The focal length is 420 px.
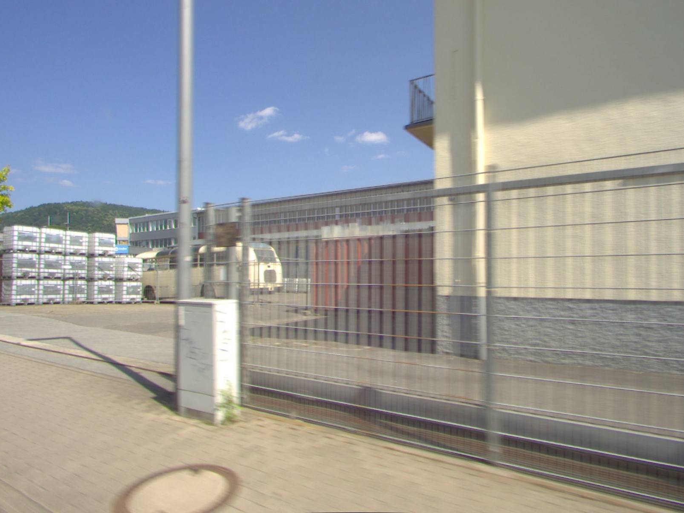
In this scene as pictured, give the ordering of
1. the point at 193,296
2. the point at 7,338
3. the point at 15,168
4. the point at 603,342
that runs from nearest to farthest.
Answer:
the point at 193,296 < the point at 603,342 < the point at 7,338 < the point at 15,168

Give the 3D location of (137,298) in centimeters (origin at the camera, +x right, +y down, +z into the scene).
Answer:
(-1049, 207, 2195)

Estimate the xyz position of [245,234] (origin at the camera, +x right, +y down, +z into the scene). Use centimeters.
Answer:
(-99, -21, 435)

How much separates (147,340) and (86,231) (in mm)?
14857

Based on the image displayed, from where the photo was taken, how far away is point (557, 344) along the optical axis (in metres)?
5.96

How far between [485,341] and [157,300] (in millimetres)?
19186

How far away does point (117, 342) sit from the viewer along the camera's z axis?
8.97m

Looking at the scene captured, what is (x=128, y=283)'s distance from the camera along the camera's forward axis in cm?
2160

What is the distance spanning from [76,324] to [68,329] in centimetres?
113

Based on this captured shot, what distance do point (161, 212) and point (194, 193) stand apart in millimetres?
83513

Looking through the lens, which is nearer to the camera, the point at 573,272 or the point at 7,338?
the point at 573,272

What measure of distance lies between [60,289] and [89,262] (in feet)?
6.18

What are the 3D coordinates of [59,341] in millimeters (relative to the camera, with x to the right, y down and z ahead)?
(-5799, 1681, 8801)

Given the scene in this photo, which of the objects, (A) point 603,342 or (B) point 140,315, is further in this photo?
(B) point 140,315

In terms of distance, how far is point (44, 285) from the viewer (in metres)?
19.7

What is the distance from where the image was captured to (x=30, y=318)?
12.7 metres

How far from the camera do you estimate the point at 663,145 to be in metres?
5.39

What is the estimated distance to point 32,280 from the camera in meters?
19.3

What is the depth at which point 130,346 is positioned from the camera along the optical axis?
8473 mm

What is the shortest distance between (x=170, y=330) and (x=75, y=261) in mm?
12850

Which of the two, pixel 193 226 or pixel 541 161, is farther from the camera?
pixel 541 161

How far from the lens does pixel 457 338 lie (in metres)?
6.81

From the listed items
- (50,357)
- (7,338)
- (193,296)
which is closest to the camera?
(193,296)
